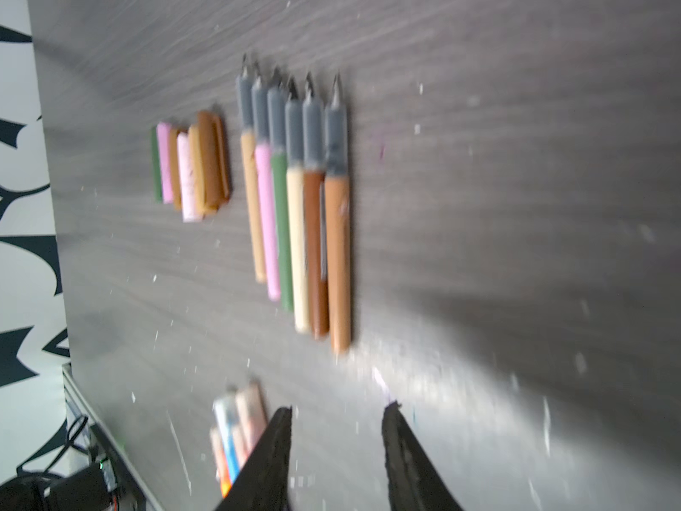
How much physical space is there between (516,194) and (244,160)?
5.53 inches

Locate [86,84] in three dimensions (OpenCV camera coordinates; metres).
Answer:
(-0.304, -0.192, 0.344)

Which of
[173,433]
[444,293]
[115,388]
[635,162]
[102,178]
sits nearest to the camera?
[635,162]

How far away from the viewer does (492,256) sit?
0.105 m

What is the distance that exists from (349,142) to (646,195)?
0.106 m

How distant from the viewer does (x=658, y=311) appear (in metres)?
0.081

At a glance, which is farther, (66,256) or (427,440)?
(66,256)

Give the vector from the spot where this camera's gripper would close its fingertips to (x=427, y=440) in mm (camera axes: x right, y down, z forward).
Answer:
(40, 26, 33)

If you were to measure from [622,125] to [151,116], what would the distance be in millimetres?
312

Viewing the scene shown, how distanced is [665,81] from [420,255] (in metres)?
0.082

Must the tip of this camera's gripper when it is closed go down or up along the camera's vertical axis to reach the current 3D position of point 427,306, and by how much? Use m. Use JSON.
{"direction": "up", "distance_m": 0.031}

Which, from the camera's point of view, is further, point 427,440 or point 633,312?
point 427,440

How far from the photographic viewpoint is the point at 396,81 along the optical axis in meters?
0.121

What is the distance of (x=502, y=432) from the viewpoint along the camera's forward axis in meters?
0.108

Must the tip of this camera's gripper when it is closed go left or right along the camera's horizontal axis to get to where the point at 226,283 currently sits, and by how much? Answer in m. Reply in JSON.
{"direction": "left", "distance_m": 0.082}

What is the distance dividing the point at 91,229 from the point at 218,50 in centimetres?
33.9

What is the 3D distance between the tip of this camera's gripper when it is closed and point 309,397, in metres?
0.082

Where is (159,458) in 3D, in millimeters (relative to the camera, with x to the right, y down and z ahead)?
(-205, 215, 321)

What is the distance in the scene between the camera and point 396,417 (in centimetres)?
8.3

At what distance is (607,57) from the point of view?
0.083 metres

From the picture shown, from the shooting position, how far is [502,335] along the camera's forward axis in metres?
0.105

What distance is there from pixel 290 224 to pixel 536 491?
0.146m

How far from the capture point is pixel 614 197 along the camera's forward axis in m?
0.085

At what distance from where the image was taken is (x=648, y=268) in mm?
82

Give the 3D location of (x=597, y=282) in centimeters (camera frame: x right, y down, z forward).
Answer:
(8.0, 0.8, 8.9)

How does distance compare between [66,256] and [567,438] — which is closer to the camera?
[567,438]

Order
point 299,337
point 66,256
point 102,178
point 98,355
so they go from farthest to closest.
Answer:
point 66,256, point 98,355, point 102,178, point 299,337
